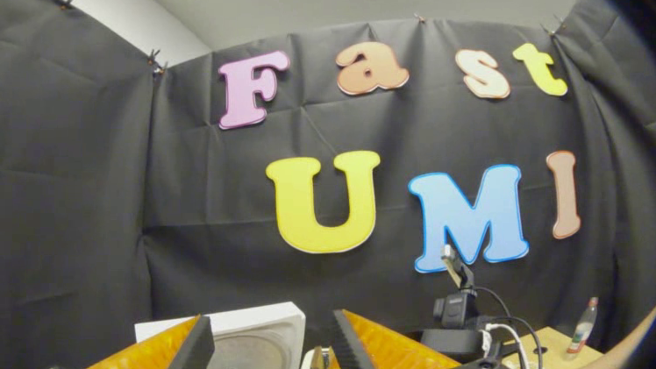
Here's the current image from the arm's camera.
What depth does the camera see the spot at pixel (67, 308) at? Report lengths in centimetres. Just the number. 45.9
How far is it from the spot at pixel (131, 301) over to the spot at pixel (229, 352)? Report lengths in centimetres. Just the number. 68.6
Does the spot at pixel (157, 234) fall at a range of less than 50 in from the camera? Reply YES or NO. YES.
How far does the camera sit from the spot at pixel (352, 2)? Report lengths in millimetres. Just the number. 2012
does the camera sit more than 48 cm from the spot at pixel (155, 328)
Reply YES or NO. NO.
